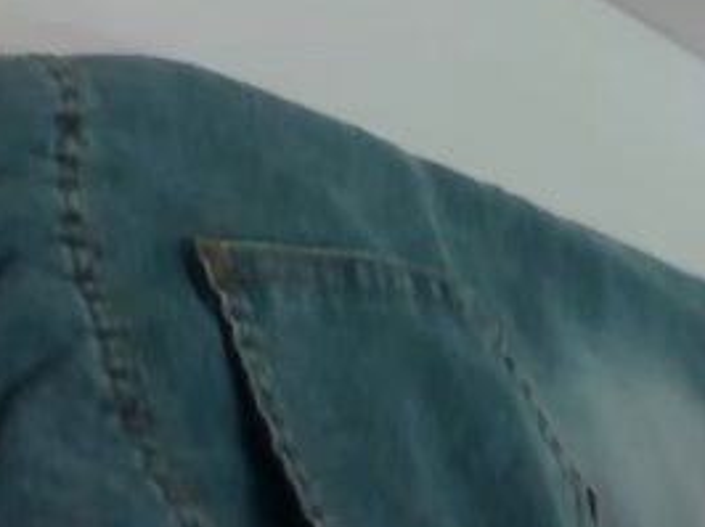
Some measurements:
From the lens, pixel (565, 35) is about 594 millimetres away.
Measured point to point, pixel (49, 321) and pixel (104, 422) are 20 millimetres apart.
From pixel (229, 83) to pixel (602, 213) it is 219 millimetres.
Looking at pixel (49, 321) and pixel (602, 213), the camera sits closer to pixel (49, 321).
